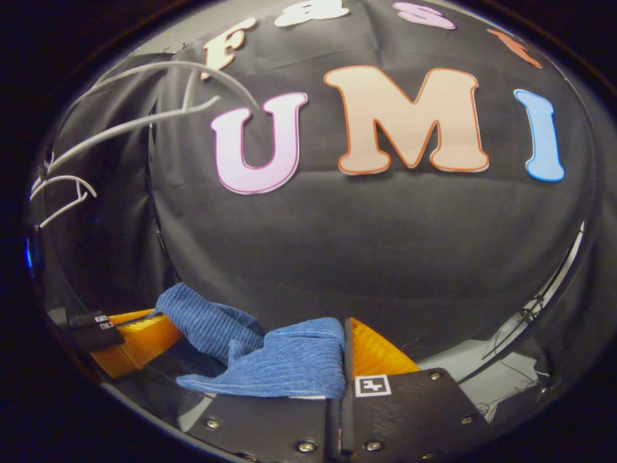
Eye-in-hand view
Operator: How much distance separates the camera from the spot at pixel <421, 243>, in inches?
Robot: Approximately 17.3 inches.
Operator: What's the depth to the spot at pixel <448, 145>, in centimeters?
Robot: Approximately 35.1 centimeters.
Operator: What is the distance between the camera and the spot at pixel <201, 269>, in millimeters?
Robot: Approximately 732 millimeters.
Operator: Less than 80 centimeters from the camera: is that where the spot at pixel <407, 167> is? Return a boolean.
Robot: True
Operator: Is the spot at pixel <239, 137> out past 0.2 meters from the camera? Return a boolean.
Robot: True
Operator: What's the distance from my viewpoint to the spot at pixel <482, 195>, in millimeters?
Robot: Approximately 350 millimeters.
